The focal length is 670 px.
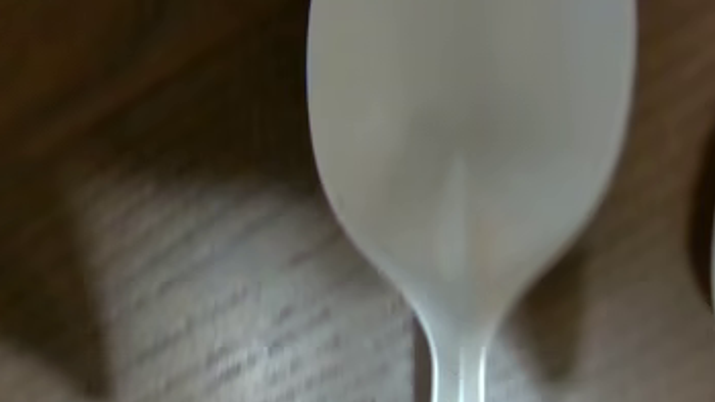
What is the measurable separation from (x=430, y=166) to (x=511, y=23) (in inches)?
0.81

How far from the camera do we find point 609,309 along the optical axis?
101 mm

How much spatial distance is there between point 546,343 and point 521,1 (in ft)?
0.17

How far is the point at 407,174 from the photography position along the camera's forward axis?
3.56 inches

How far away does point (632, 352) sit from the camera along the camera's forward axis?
0.339 feet

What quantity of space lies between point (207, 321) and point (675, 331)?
0.07 meters

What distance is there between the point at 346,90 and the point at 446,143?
0.049 feet

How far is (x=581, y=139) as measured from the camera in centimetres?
9.0

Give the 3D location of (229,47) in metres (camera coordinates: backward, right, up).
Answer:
(-0.086, -0.016, 0.019)

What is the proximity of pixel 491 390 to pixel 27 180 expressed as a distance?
0.249 ft

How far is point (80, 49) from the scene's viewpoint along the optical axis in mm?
85

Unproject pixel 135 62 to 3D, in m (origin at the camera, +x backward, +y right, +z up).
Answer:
(-0.086, -0.029, 0.018)

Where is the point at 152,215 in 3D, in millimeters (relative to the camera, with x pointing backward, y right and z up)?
(-93, -29, -2)

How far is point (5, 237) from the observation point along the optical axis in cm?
9.3

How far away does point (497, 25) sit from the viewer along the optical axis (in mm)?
85

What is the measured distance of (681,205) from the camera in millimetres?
96

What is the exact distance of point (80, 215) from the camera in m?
0.09

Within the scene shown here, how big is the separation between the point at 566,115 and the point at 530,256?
0.067ft
